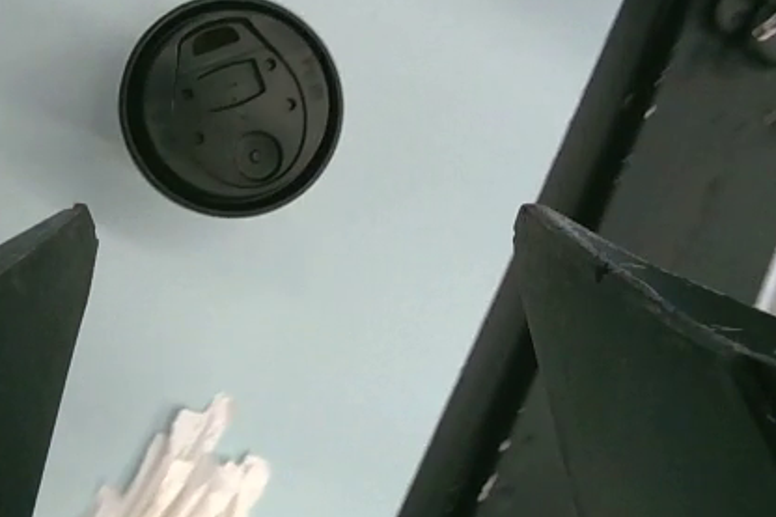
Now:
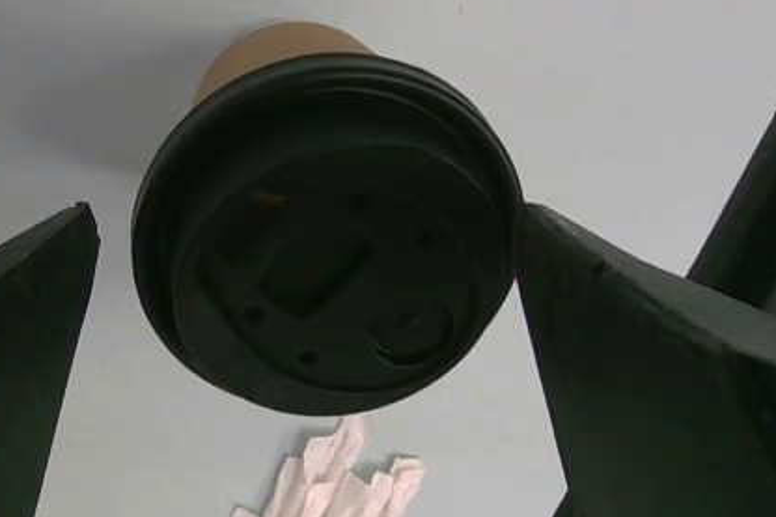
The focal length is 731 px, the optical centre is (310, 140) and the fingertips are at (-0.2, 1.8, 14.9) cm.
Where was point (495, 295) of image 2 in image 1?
[312, 158]
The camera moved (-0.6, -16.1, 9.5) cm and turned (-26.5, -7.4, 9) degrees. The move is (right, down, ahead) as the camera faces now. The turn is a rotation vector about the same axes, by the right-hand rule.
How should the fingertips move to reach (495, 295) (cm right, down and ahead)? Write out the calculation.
Same point in image 1: (312, 158)
Lens distortion: small
Corrected for the turn = (312, 158) rotated by (26.5, 7.4, -9) degrees = (388, -212)
Parallax in y = -212 − 295 = -507 px
Pixels from centre = -212 − 140 = -352 px
Depth = (focal length × move down − pixels from centre × move ahead) ÷ parallax = (731 × (-16.1) − (-352) × 9.5) ÷ (-507) = (-11769.1 − (-3344)) ÷ (-507) = -8425.1 ÷ (-507) = 16.6 cm
Right of the camera = (x − centre x) × depth ÷ focal length = (495 − 310) × 16.6 ÷ 731 = 4.2 cm
Down from the camera = (y − centre y) × depth ÷ focal length = (295 − 140) × 16.6 ÷ 731 = 3.5 cm
Offset = (right, down, depth) − fingertips = (4.2, 3.5, 16.6) − (-0.2, 1.8, 14.9) = (4.4, 1.7, 1.7) cm
Would the fingertips close on that exact spot? no
